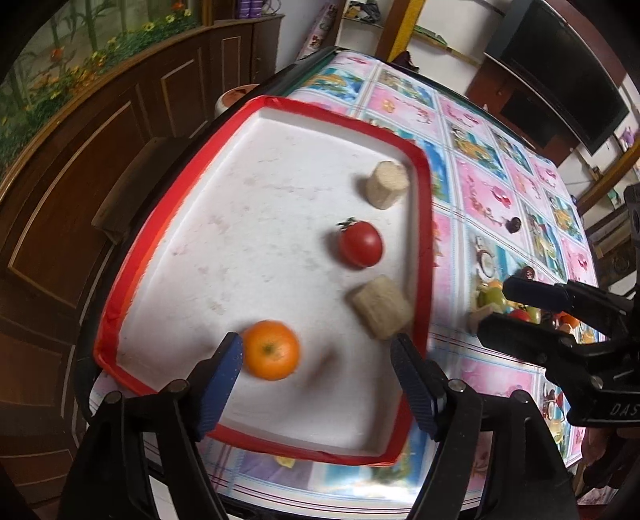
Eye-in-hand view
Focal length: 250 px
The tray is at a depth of 16 centimeters.
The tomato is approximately 3 centimeters in width.
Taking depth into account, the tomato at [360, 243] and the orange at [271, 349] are 9 centimeters apart.
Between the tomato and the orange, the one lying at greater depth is the tomato.
